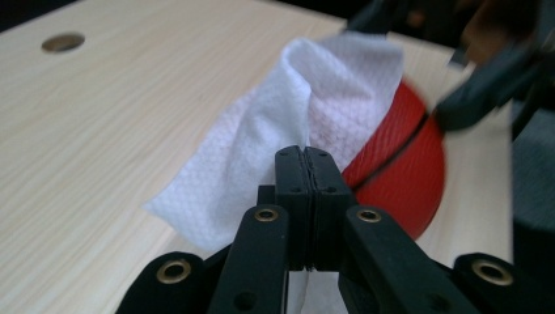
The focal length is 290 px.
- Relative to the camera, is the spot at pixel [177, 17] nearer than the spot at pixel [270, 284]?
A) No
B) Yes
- A) No
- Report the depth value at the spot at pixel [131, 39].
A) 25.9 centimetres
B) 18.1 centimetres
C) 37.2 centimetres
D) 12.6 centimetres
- C) 37.2 centimetres
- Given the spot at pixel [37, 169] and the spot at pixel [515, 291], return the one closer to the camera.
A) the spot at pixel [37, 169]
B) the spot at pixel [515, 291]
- B) the spot at pixel [515, 291]
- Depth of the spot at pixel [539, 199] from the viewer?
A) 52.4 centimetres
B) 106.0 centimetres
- B) 106.0 centimetres
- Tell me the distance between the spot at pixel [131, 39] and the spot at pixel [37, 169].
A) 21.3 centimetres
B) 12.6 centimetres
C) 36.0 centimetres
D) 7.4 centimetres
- A) 21.3 centimetres
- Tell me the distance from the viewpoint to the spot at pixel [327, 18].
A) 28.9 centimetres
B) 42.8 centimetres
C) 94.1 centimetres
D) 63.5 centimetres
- B) 42.8 centimetres
